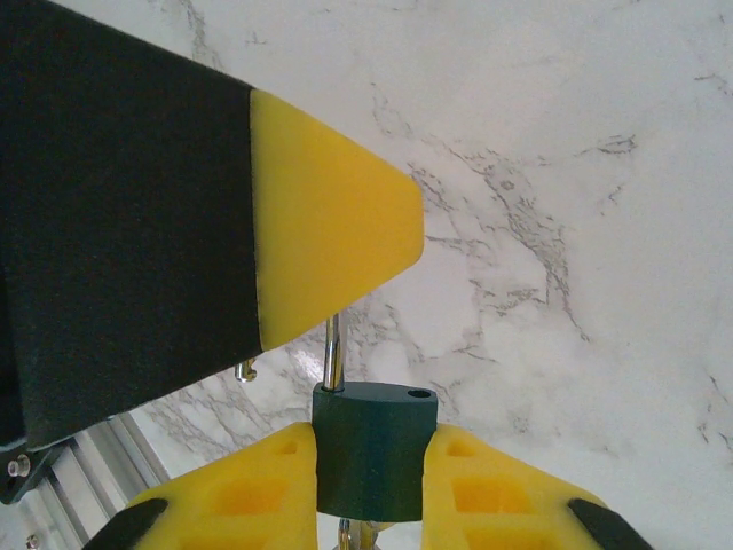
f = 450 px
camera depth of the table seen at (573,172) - 185 millimeters.
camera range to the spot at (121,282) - 56 millimeters.
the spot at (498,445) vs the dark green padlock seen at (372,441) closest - The dark green padlock seen at (372,441).
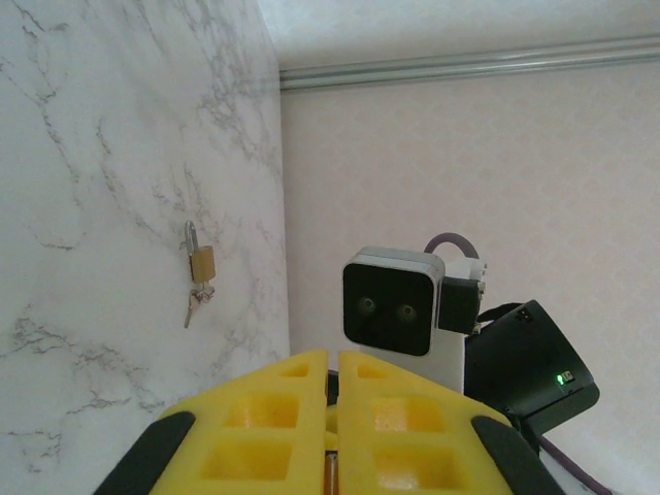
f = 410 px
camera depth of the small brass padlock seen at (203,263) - 306 millimeters.
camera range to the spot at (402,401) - 70 millimeters.
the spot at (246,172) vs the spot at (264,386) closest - The spot at (264,386).
